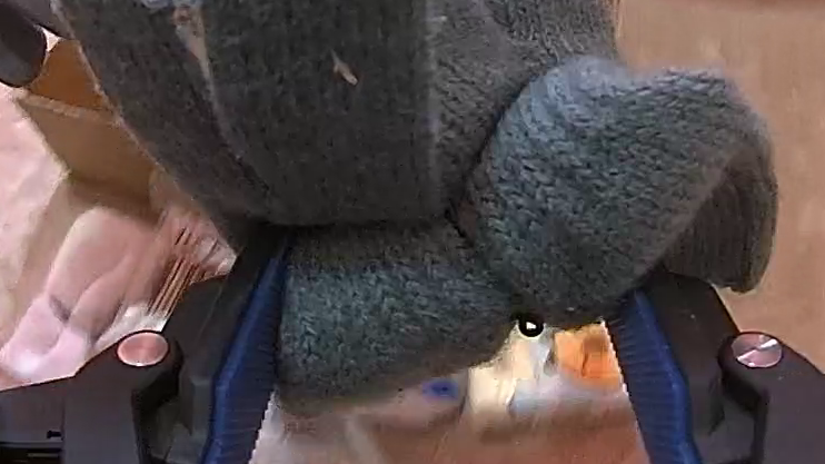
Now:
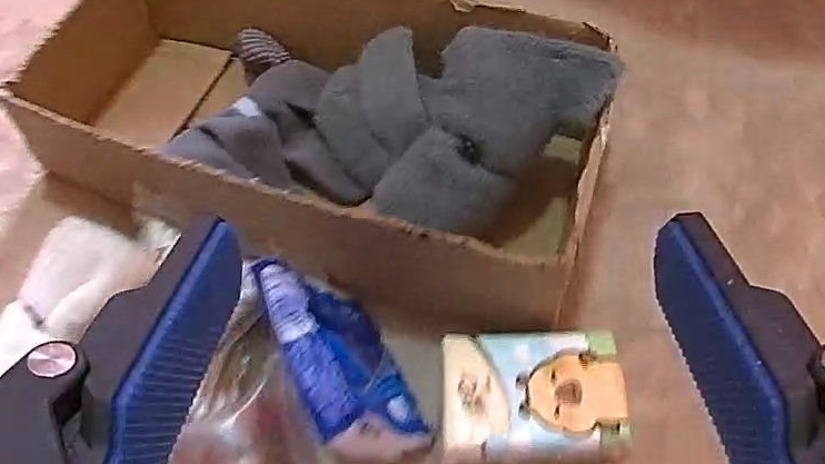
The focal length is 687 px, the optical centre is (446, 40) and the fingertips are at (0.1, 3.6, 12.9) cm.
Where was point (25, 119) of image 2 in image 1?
[45, 120]
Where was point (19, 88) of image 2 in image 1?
[38, 87]
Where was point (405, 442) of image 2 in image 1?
[436, 406]
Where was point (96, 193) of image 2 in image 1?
[114, 185]
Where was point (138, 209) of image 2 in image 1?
[156, 196]
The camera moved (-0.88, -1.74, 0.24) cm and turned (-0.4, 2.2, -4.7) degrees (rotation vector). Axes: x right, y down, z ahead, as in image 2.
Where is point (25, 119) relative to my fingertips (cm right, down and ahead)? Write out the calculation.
In image 1: (45, 120)
Lens distortion: too large to triangulate
Depth by eye ≈ 25.7 cm
Right of the camera ≈ -18.4 cm
Down from the camera ≈ 3.4 cm
From the fingertips = (right, down, depth) - fingertips = (-18.4, 3.4, 25.7) - (0.1, 3.6, 12.9) = (-18.5, -0.2, 12.8) cm
Between the fingers? no
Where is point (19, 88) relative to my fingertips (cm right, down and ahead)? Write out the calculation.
In image 1: (38, 87)
Lens distortion: too large to triangulate
Depth by eye ≈ 26.7 cm
Right of the camera ≈ -19.3 cm
Down from the camera ≈ 2.2 cm
From the fingertips = (right, down, depth) - fingertips = (-19.3, 2.2, 26.7) - (0.1, 3.6, 12.9) = (-19.4, -1.4, 13.8) cm
Between the fingers? no
